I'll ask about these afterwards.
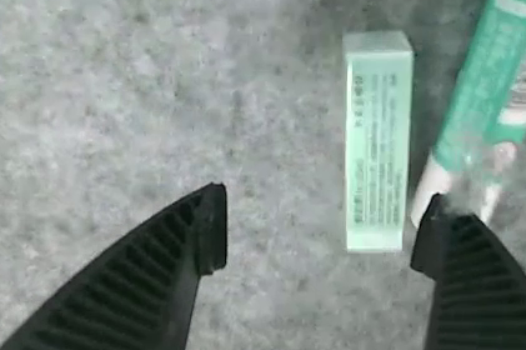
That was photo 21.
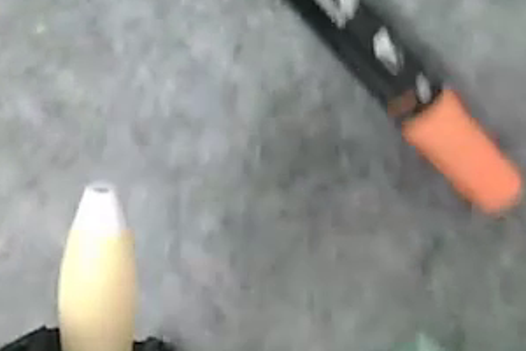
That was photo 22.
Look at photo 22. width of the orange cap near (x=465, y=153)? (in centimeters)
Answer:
1.0 cm
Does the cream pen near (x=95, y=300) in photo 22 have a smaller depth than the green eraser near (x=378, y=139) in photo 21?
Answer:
yes
